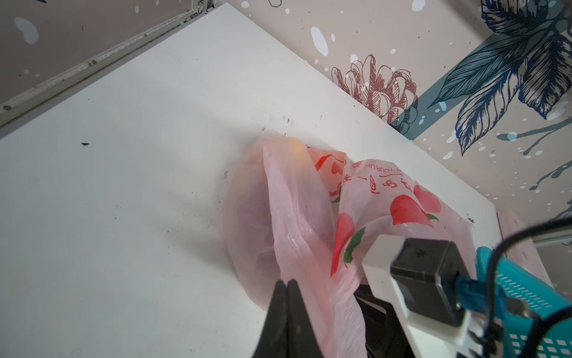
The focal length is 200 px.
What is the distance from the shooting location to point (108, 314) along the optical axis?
0.547 ft

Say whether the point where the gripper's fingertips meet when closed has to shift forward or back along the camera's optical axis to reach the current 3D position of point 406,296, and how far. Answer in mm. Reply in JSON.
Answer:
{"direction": "forward", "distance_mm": 19}

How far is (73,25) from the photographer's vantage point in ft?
0.867

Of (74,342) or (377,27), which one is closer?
(74,342)

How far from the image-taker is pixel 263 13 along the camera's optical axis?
0.470 metres

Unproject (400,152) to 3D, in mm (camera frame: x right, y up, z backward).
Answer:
(299, 53, -519)

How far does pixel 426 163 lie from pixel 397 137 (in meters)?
0.109

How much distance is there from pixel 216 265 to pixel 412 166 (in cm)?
51.0

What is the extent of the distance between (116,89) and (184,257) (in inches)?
8.53

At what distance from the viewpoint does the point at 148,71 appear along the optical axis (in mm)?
287

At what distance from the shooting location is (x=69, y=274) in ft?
0.547

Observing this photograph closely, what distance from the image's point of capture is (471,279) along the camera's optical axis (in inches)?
4.08

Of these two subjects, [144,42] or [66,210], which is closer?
[66,210]

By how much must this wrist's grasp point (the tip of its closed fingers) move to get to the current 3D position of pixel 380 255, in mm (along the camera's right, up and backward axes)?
(60, 4, -30)

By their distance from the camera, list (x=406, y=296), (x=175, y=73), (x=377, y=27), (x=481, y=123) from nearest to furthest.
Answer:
(x=406, y=296), (x=175, y=73), (x=377, y=27), (x=481, y=123)

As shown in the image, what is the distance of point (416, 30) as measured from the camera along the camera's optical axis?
1.387 feet

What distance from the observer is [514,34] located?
38.7cm

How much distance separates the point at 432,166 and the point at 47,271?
28.82 inches

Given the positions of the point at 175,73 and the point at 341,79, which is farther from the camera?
the point at 341,79

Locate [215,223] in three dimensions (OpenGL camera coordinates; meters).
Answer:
(-0.082, -0.054, -0.236)

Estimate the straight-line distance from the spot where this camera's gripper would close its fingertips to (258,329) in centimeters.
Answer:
15.5

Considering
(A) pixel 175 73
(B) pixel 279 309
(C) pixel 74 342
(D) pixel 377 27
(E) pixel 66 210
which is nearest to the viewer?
(B) pixel 279 309

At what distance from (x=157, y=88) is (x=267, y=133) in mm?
166

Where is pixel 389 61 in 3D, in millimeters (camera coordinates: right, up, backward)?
(245, 248, -473)

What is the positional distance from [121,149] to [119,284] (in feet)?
0.431

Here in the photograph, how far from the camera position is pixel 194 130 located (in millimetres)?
279

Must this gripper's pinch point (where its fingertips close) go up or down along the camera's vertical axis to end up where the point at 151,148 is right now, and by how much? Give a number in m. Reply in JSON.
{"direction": "up", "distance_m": 0.081}
